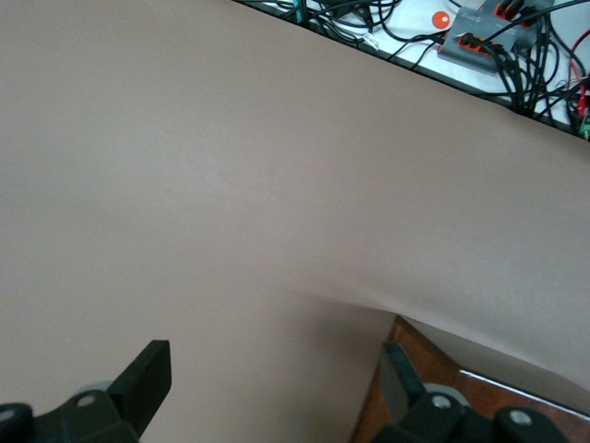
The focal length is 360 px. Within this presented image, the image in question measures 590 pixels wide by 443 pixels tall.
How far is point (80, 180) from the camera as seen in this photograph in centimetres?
53.9

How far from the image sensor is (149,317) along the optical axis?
536 millimetres

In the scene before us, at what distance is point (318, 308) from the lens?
53.7cm

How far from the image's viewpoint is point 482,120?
542 mm

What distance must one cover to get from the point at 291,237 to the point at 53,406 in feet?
1.438

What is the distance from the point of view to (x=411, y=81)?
54.3 centimetres

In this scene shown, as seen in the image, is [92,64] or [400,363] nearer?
[400,363]

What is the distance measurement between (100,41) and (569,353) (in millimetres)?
857

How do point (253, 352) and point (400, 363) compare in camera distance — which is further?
point (253, 352)

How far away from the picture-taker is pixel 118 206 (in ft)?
1.768

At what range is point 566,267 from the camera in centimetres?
53.8

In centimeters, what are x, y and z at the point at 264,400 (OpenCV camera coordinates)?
(-5.1, 26.2, 53.4)

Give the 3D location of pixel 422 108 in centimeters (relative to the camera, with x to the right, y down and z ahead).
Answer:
(19.0, -17.8, 54.2)

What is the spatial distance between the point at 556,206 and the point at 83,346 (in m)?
0.748

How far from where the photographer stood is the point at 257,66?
1.784 feet

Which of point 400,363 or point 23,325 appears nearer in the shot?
point 400,363

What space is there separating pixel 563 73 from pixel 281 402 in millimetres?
659

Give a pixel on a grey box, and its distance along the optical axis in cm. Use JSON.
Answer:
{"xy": [475, 26], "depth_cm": 51.6}
